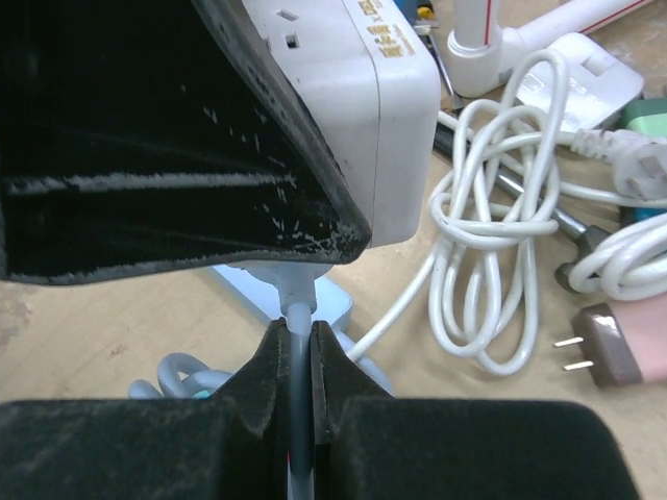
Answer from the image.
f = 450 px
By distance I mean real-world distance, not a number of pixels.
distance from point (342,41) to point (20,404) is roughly 9.2 centimeters
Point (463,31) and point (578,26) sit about 8.9 centimeters from each other.
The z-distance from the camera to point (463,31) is 28.2 centimeters.
